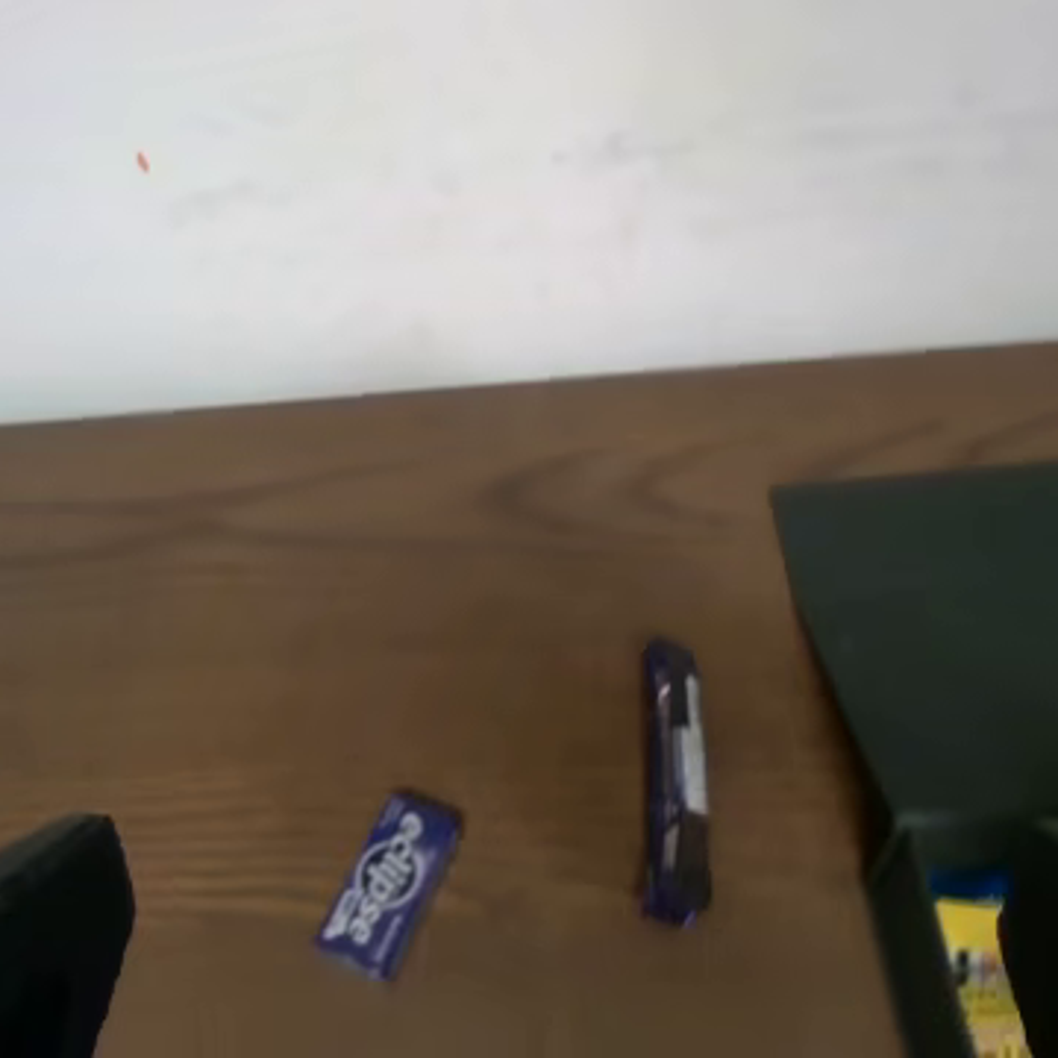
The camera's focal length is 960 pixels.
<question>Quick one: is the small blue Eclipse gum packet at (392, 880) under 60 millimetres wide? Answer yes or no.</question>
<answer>yes</answer>
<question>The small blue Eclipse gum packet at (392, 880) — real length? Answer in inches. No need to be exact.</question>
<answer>About 3 inches, I think.</answer>
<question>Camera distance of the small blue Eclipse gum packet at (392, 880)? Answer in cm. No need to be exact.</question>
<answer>Estimated at 44 centimetres.</answer>
